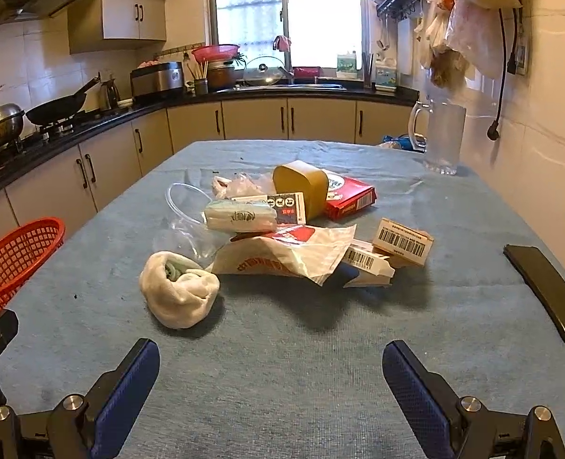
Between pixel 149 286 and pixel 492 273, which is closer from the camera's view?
pixel 149 286

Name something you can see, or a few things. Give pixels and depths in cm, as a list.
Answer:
- white wad (179, 290): 18.9 cm

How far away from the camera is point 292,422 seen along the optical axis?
142 millimetres

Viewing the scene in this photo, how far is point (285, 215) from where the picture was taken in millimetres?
294

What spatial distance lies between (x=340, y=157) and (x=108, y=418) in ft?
1.933

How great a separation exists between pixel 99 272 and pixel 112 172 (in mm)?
1111

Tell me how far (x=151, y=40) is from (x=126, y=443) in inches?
90.51

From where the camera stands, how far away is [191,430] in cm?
13.4

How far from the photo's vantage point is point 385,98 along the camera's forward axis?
139.0 cm

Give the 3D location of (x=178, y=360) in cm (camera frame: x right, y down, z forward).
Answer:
(-7.4, 9.2, 18.0)

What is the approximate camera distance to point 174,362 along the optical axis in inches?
6.99

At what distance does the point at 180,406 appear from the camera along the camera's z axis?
148mm

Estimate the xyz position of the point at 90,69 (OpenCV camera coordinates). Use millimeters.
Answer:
(-1241, -1107, 1388)

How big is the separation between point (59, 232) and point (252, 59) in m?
1.983

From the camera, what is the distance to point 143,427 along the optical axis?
131 millimetres

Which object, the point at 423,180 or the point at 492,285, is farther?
the point at 423,180

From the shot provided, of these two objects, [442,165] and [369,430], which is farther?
[442,165]

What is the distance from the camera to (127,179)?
4.187ft
